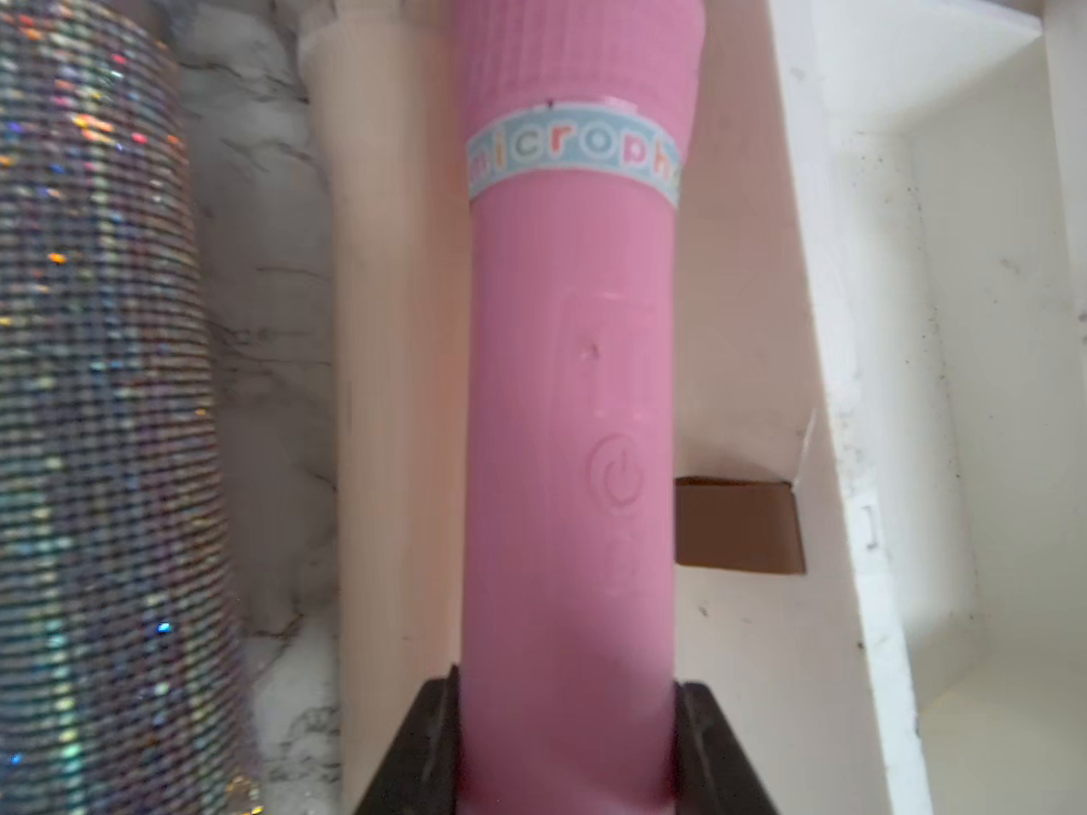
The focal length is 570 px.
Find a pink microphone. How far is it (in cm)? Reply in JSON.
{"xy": [568, 395], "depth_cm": 7.7}
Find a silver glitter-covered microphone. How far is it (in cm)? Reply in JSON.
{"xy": [68, 395], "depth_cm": 9.0}
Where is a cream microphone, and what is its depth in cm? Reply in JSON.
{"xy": [390, 306], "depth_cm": 11.8}
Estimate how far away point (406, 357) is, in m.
0.119
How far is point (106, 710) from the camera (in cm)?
9.0
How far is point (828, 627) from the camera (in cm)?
12.4
